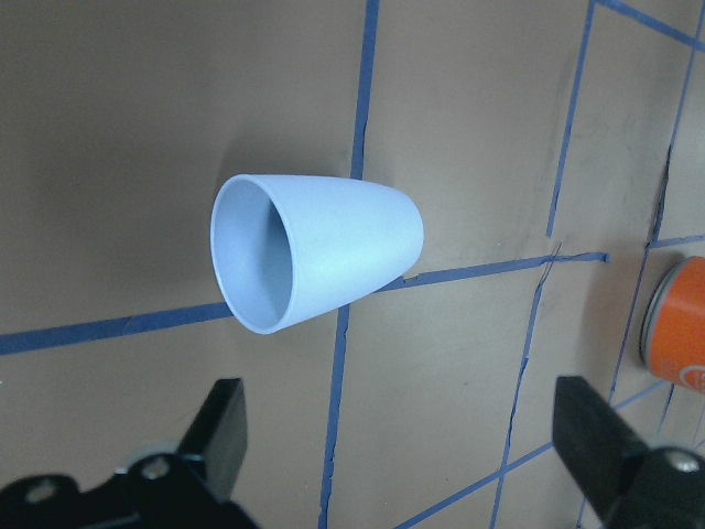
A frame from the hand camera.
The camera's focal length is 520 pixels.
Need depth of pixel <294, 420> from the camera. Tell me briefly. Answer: Looks like 0.358 metres.
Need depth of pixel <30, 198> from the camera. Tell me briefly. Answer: Looks like 0.228 metres.
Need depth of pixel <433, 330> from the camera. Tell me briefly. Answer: Looks like 0.428 metres.
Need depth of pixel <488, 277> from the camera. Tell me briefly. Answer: Looks like 0.457 metres.
